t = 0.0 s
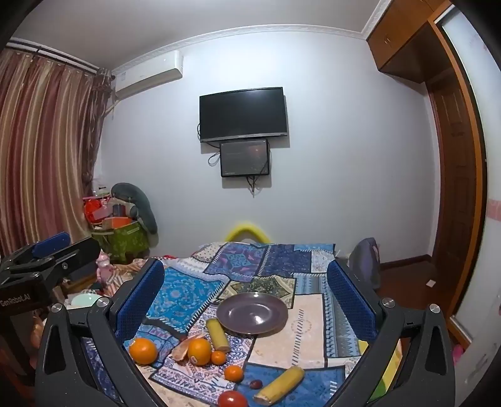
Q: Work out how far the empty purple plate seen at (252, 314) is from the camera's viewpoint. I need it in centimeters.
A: 48
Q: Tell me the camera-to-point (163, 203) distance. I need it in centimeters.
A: 173
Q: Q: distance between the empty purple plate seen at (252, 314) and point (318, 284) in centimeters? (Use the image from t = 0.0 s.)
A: 28
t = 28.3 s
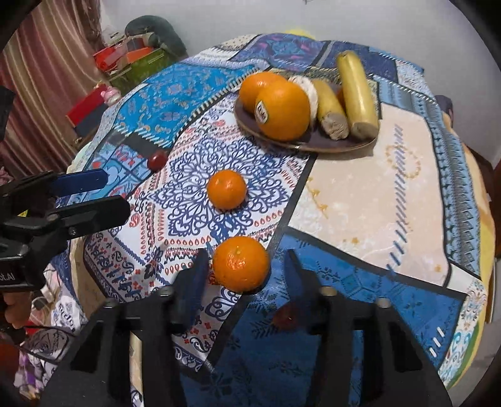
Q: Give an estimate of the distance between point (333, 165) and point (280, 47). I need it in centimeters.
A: 44
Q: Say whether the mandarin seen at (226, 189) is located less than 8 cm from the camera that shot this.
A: No.
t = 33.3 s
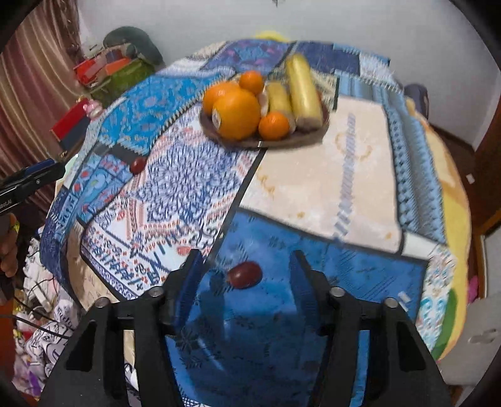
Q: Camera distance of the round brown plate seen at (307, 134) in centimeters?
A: 21
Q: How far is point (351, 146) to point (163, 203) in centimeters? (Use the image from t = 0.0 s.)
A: 177
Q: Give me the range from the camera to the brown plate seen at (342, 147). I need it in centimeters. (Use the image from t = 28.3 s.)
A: 17
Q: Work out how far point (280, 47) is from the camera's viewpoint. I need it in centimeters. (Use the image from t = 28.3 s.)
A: 38
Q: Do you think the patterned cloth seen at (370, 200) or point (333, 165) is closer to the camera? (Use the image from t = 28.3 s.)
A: patterned cloth seen at (370, 200)
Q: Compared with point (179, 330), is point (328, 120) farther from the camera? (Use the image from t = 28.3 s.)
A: Yes.
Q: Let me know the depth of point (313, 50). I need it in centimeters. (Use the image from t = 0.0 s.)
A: 129
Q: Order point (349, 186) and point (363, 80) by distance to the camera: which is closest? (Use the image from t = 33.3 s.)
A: point (349, 186)
